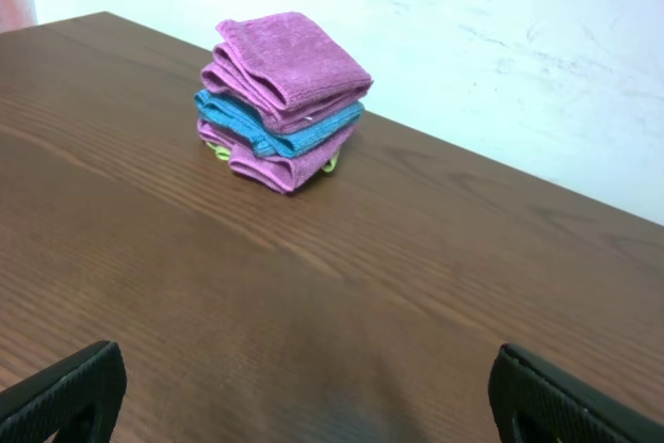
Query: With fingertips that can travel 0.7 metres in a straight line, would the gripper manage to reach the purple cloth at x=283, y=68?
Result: Yes
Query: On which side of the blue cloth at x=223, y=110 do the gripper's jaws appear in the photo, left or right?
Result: Right
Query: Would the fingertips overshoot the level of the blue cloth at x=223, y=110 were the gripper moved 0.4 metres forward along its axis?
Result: Yes
